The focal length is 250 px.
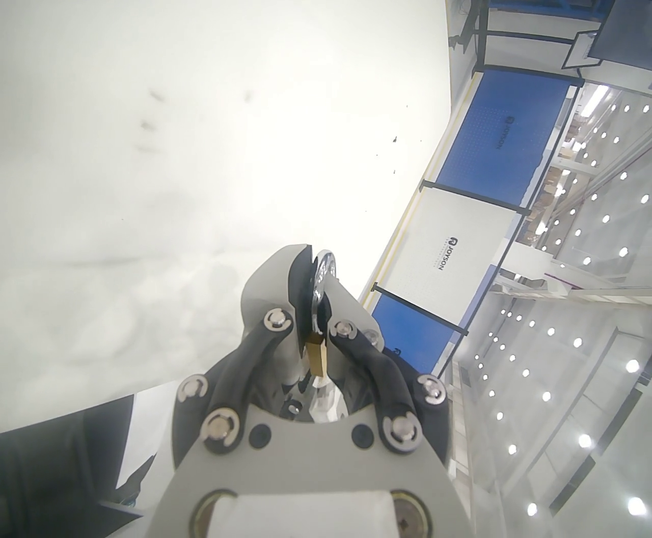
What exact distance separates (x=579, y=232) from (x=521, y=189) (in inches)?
182.29

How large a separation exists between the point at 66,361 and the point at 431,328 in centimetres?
299.6

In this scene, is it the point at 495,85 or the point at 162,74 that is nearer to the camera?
the point at 162,74

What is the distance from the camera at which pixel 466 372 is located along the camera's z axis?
6862mm

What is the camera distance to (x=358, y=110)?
11.33 inches

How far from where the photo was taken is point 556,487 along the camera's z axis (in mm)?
3696

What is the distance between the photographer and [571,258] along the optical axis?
5.056 m

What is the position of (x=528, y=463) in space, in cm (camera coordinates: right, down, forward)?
(434.3, 396.0, 450.2)

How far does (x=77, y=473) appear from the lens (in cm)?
50.4

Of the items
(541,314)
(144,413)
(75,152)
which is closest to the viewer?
(75,152)

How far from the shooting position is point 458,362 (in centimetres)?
699.6

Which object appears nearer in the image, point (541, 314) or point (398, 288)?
point (398, 288)

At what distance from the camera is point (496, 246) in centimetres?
243.5

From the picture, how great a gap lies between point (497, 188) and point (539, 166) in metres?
0.415

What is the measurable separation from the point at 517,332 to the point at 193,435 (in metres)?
8.395

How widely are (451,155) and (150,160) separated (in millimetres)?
3289

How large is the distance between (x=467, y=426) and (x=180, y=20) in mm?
8600

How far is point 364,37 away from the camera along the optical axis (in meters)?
0.238

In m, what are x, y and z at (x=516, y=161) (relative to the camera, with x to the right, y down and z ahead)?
(2.053, -1.099, 2.378)

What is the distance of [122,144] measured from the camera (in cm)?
13.0

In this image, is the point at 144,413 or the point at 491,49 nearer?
the point at 144,413

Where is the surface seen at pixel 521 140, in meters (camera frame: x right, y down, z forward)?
(2.102, -1.314, 2.355)

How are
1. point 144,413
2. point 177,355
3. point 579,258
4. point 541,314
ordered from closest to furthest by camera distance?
point 177,355
point 144,413
point 579,258
point 541,314
